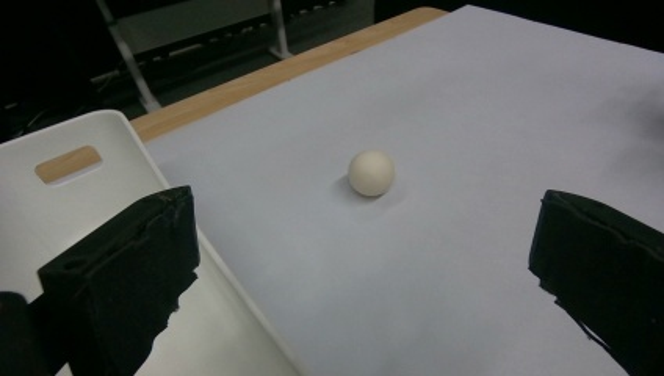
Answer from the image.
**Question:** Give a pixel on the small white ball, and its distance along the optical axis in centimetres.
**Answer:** [370, 173], 28.0 cm

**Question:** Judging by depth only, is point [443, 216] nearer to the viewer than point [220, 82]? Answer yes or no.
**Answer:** Yes.

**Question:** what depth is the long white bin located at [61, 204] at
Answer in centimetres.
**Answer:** 26.2

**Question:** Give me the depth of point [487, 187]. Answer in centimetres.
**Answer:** 30.4

